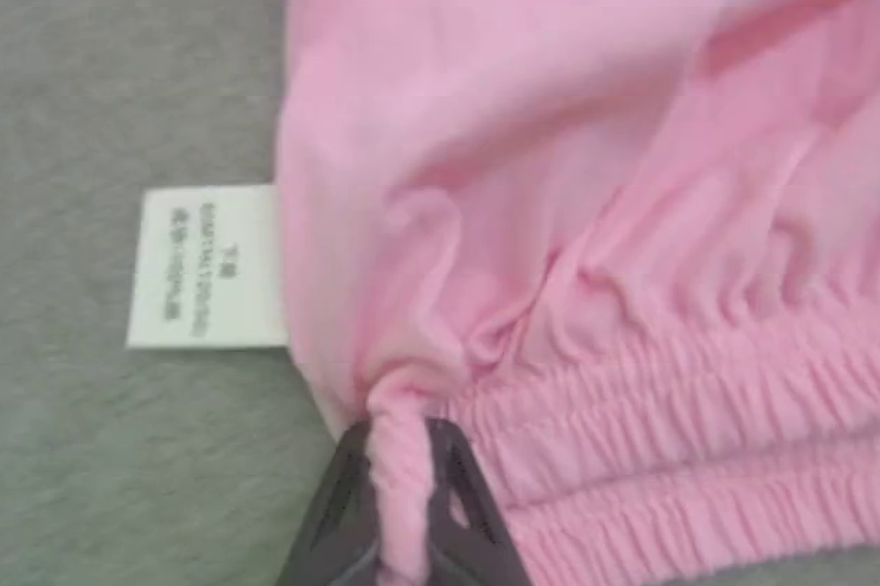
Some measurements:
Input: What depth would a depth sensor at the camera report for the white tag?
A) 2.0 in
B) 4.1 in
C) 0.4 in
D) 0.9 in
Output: B
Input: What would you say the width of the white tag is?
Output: 0.9 in
